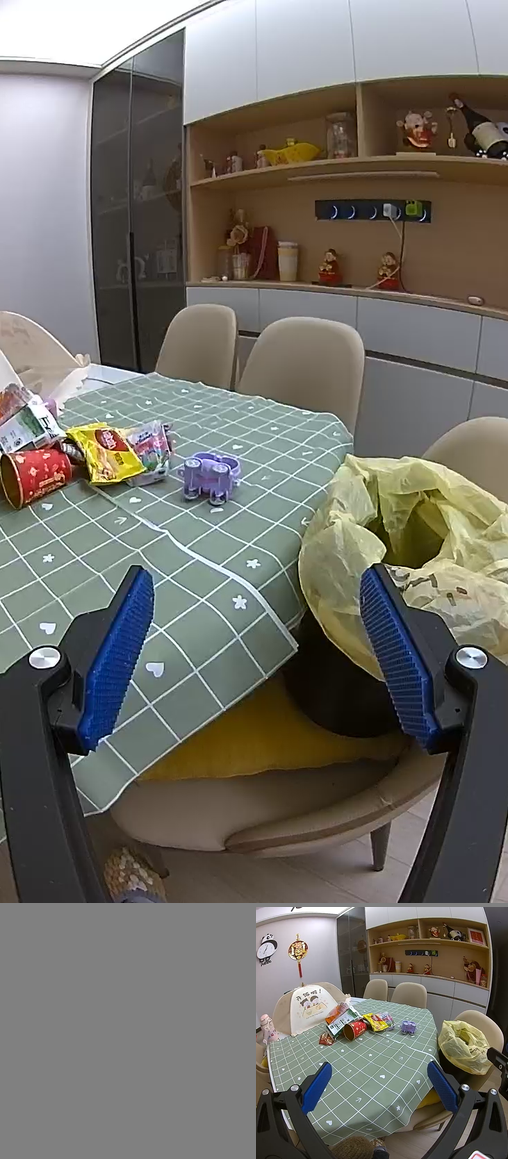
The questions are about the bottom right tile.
**Question:** So how far away from us is point (x=426, y=1048) in this picture?
**Answer:** about 16.9 inches

**Question:** So how far away from us is point (x=418, y=974) in this picture?
**Answer:** about 50.8 inches

**Question:** So how far away from us is point (x=387, y=942) in this picture?
**Answer:** about 50.7 inches

**Question:** So how far away from us is point (x=353, y=979) in this picture?
**Answer:** about 77.2 inches

**Question:** So how far away from us is point (x=330, y=1021) in this picture?
**Answer:** about 20.0 inches

**Question:** So how far away from us is point (x=377, y=1126) in this picture?
**Answer:** about 9.2 inches

**Question:** What distance separates point (x=418, y=974) from point (x=387, y=942)?
**Answer:** about 25.5 inches

